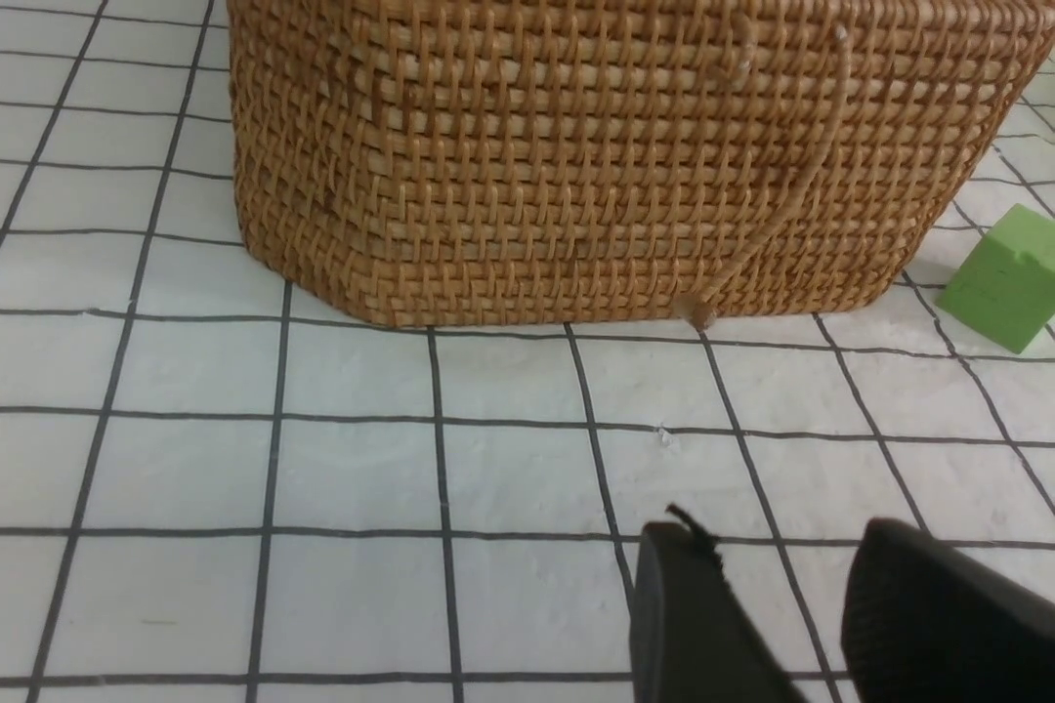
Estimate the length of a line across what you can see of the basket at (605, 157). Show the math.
Physical size ≈ 23.5 cm
Opposite edges: (233, 165), (976, 165)
Size in pixels = 976 - 233 = 743 px
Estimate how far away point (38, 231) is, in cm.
29.7
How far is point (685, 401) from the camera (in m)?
0.281
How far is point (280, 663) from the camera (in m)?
0.204
